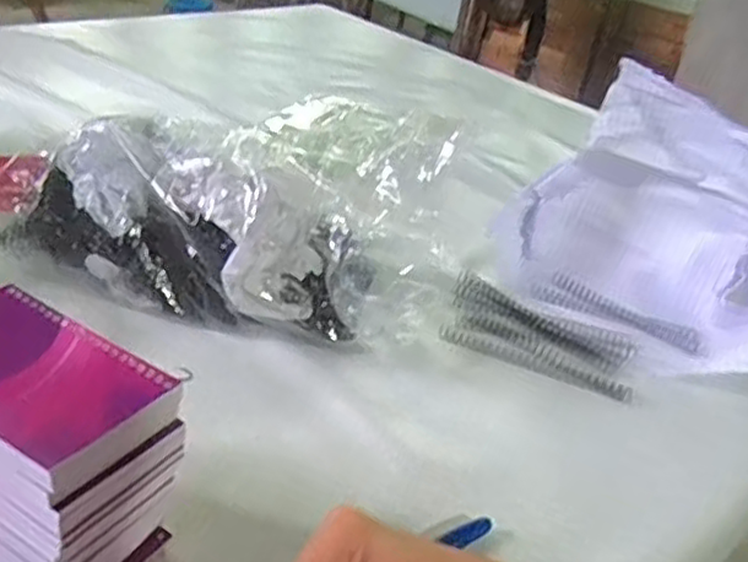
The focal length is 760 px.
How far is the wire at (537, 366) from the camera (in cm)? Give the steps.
Edge pixels: (443, 328), (632, 393)
True span ≈ 16.6 cm
Span in pixels = √((632 − 443)² + (393 − 328)²) = 200 px
Distance = focal length × true span / span in pixels = 760 × 16.6 / 200 = 63.1 cm
